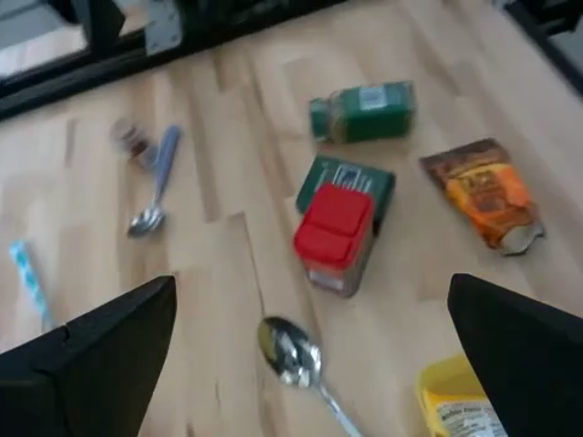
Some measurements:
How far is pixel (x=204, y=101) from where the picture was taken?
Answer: 50.9 centimetres
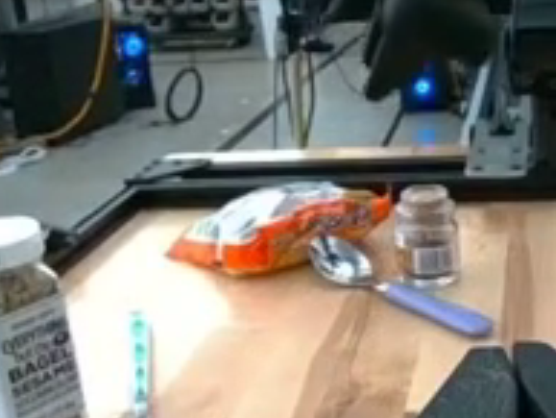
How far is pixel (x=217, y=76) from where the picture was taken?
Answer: 517.1 centimetres
